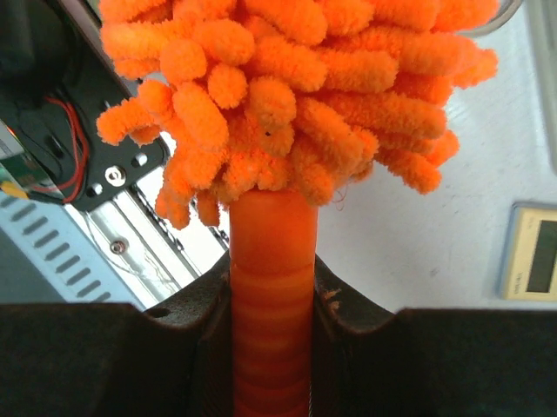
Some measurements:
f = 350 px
The distance from the camera to the spot at x=205, y=201 is 85 mm.
Measured from the camera, the spot at x=344, y=377 is 56 mm away.
The camera is separated from the spot at x=525, y=294 by 279 mm.
The distance from the camera to the spot at x=219, y=32 is 64 mm.
The distance from the camera to the spot at x=369, y=216 is 265 mm.
The scene depth at the spot at x=476, y=221 is 279 mm.
